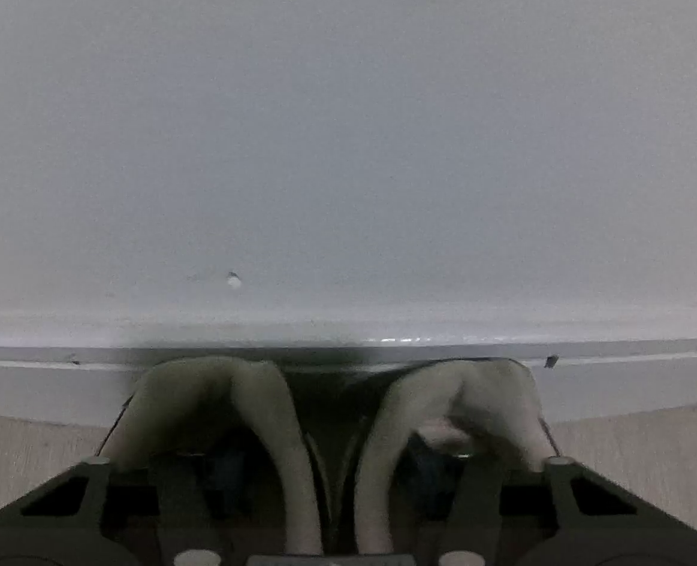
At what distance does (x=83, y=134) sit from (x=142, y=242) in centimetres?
4.4

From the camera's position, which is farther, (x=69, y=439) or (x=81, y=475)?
(x=69, y=439)

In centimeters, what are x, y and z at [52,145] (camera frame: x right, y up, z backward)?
(-10.0, 4.9, -12.2)

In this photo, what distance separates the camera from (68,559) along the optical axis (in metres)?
0.045

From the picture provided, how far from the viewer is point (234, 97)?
12.1 cm

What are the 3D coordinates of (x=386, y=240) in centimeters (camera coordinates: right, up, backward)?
(1.3, 1.4, -14.7)

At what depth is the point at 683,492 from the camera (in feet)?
0.508

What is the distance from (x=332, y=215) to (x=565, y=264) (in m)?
0.089

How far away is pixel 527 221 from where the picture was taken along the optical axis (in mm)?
145

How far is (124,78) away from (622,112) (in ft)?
0.534

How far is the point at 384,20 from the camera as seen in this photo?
0.365ft

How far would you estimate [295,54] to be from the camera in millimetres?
116

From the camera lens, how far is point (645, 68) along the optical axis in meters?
0.115

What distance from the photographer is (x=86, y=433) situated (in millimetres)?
171

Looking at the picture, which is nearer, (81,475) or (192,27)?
(81,475)

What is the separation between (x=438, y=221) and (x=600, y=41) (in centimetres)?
8.5

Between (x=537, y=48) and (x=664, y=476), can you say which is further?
(x=664, y=476)

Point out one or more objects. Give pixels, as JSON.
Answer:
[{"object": "white skirting board", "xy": [31, 365]}]
